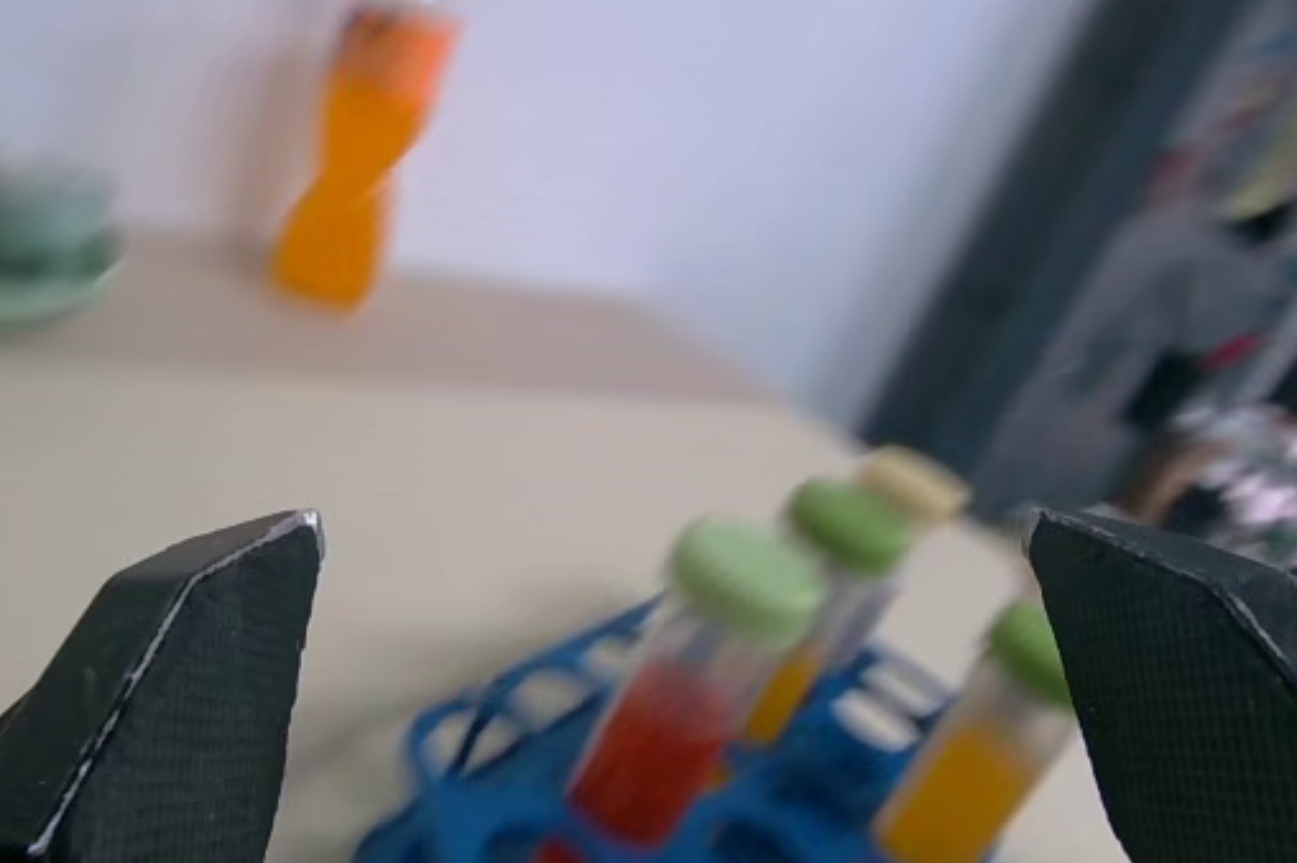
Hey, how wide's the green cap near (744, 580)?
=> 34mm.
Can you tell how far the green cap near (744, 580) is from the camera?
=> 213mm.
